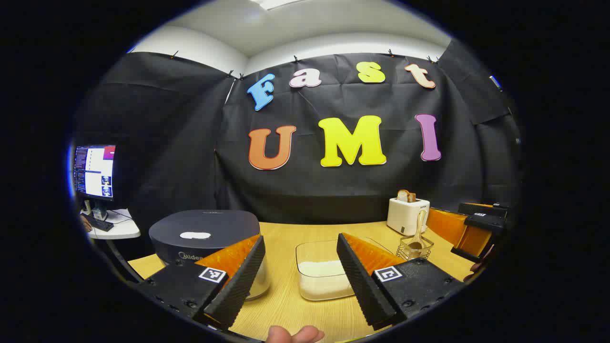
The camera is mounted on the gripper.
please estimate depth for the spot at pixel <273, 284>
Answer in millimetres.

266 millimetres

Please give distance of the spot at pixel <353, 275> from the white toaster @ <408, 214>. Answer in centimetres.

52.6 centimetres

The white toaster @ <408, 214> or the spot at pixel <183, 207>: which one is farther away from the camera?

the spot at pixel <183, 207>

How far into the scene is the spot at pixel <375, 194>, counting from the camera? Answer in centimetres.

66.5 centimetres

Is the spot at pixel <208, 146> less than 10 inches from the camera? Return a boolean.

false

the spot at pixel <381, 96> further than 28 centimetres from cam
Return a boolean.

true

